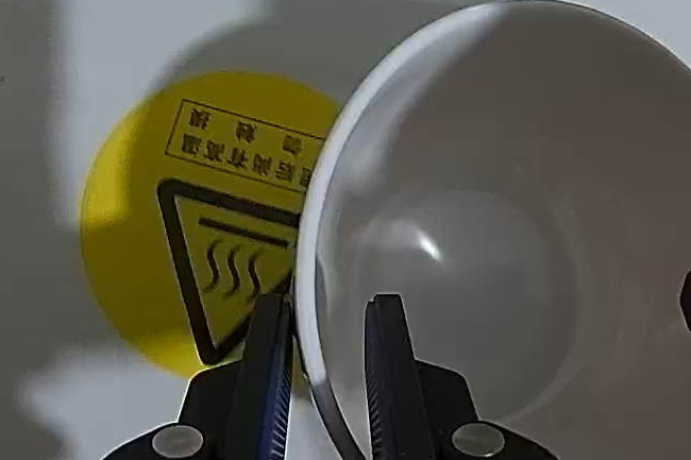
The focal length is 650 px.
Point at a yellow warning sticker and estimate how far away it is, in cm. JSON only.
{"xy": [196, 186], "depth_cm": 19.4}
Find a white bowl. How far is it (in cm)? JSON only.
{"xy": [533, 171], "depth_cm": 16.9}
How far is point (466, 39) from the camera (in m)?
0.13
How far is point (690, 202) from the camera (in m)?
0.14
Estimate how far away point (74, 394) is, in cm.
16.7
